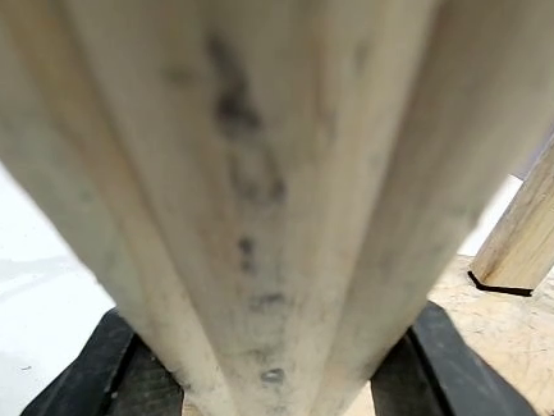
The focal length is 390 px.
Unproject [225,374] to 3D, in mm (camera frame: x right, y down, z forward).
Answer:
(-10, 31, 68)

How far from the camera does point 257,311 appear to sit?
2.04 inches

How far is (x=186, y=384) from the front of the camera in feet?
0.237

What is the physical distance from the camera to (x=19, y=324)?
0.171 metres

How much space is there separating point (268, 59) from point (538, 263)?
24.3 centimetres

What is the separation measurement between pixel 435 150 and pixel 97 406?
0.055m

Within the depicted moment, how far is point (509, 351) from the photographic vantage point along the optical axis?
0.188 meters

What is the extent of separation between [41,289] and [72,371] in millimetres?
156

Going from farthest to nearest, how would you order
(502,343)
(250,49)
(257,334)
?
(502,343), (257,334), (250,49)

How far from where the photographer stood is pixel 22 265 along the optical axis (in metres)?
0.198

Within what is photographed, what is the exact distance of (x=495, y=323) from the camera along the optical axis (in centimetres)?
20.4

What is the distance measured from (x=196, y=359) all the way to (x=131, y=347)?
0.035 ft

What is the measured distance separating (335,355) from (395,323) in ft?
0.040

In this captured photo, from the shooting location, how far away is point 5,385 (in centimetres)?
14.7

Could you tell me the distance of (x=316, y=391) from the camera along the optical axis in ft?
0.248

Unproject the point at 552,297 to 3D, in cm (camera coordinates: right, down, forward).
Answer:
(17.2, 5.6, 23.7)

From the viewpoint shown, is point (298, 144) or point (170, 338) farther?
point (170, 338)

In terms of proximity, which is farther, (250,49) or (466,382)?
(466,382)

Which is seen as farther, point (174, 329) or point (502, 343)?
point (502, 343)

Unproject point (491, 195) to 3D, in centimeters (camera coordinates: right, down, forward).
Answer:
(2.4, -0.1, 4.5)

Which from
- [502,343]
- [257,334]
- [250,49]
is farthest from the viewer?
[502,343]

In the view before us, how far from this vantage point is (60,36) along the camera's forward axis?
34 mm

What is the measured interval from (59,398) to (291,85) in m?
0.055
